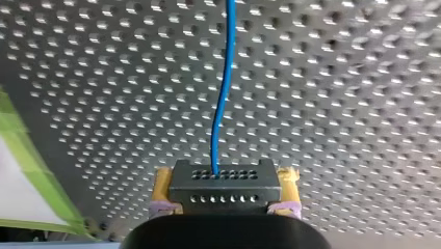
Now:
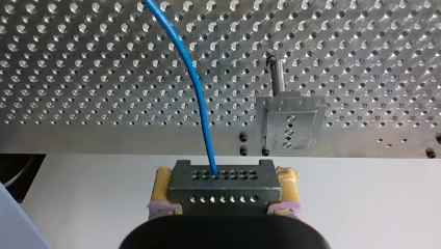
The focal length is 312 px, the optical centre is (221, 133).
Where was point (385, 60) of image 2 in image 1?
out of view
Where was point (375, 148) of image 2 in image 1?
out of view
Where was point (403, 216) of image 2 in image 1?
out of view
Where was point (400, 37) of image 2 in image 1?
out of view
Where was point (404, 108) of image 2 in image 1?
out of view
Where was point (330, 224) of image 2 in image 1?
out of view
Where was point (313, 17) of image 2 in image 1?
out of view
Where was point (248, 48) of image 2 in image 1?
out of view
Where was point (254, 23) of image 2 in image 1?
out of view
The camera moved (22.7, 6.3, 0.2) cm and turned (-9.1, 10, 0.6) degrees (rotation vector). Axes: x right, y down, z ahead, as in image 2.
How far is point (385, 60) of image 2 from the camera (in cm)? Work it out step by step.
Match in image 1: out of view, so can't triangulate
Estimated depth: about 30.3 cm
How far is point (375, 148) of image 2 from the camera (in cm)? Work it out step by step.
Match in image 1: out of view, so can't triangulate
Estimated depth: about 40.4 cm
